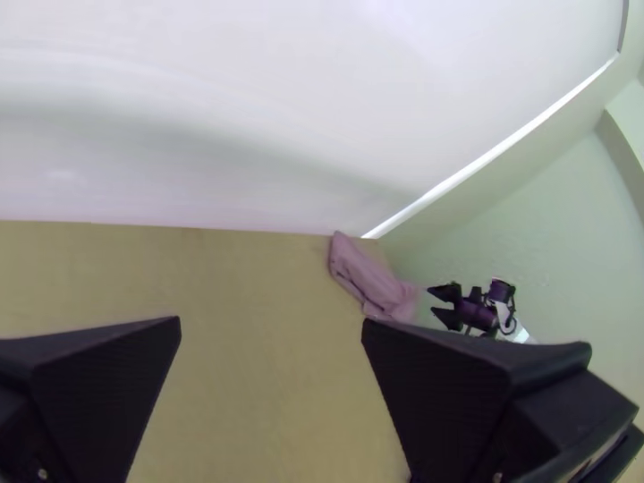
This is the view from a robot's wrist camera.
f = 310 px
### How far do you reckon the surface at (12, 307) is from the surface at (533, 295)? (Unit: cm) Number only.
220.6

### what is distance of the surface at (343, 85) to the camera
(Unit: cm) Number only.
45.8

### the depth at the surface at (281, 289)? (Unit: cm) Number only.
57.6

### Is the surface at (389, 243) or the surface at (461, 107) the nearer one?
surface at (461, 107)

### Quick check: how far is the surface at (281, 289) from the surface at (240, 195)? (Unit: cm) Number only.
22.1

